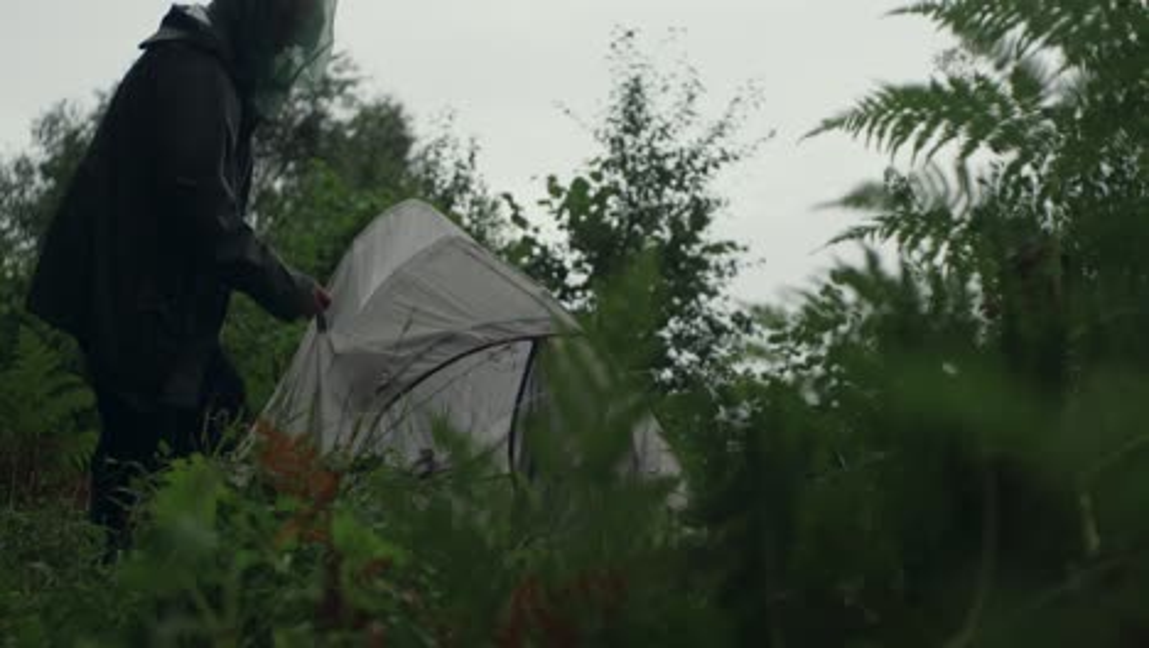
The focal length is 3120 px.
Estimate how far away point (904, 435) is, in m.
3.84
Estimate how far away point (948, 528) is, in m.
3.84
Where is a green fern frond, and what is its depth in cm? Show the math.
Pixel: (946, 119)
Edge pixels: (811, 133), (1042, 116)
Span in the image = √((1042 - 811)² + (133 - 116)²) = 232 px
True span ≈ 35.8 cm
Distance from the camera = focal length · true span / span in the image = 3120 · 35.8 / 232 = 481.4 cm
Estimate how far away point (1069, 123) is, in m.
4.60
